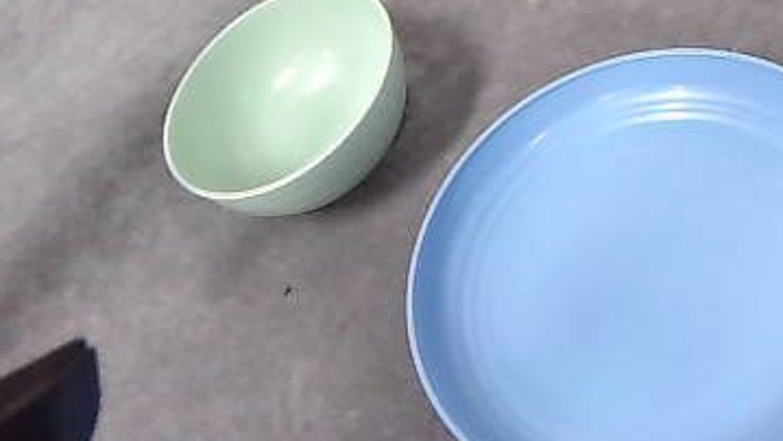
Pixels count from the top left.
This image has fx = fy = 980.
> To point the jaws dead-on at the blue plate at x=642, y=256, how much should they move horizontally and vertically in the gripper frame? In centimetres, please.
8 to the right, 12 down
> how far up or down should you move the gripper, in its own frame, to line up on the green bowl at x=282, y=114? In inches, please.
5 down
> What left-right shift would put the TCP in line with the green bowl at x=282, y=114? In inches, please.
4 to the left
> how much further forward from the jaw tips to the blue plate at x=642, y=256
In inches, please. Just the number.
10
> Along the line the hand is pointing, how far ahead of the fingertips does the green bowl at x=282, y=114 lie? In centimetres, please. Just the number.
42
